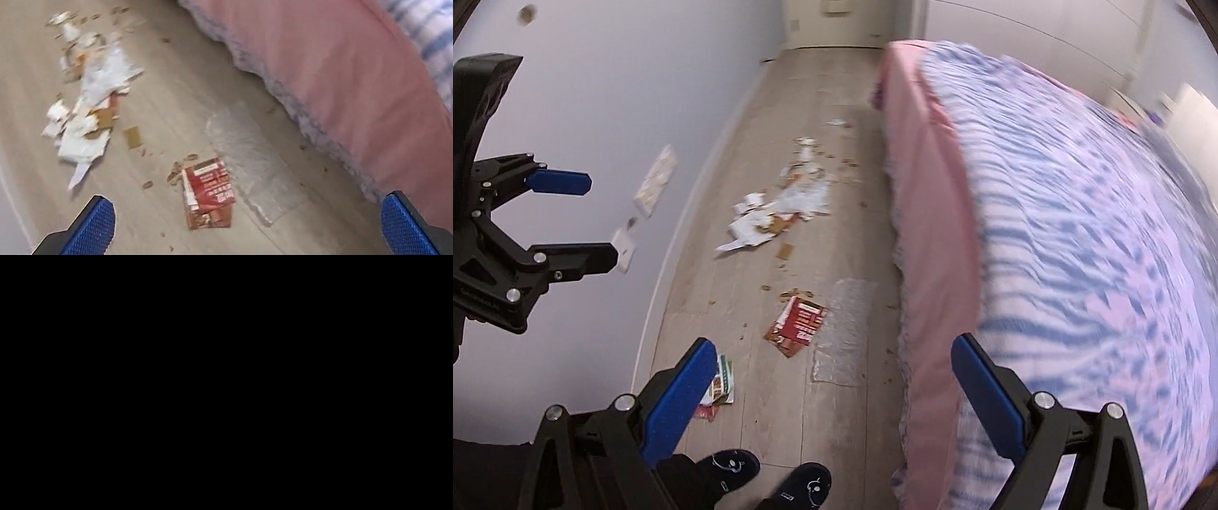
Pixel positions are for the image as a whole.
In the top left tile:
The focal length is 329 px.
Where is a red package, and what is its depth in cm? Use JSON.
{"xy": [209, 194], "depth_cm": 80.2}
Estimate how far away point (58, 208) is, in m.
0.773
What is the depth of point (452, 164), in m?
0.472
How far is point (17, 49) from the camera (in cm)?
103.7
